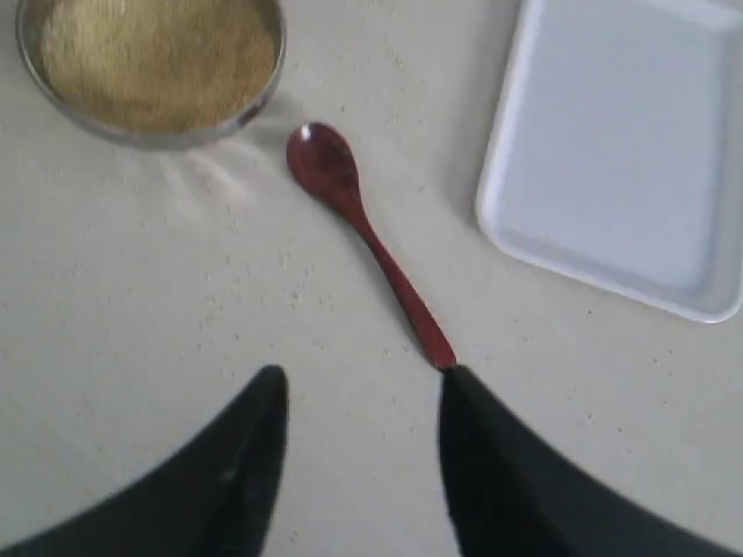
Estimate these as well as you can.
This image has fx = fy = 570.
Is the handle right of the gripper or left of it?
right
Is the steel bowl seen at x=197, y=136 right of the gripper or left of it?
left
Is the spoon right of the gripper or left of it?
left
vertical offset, wrist-cam image, gripper line to the steel bowl
Answer in mm.
25 up
Would the gripper still be short of the handle after advancing 100 mm in the direction it points? (Y/N)
Y.
After a 290 mm push forward along its pointing axis, is the end effector still shy of the steel bowl? (Y/N)
N.
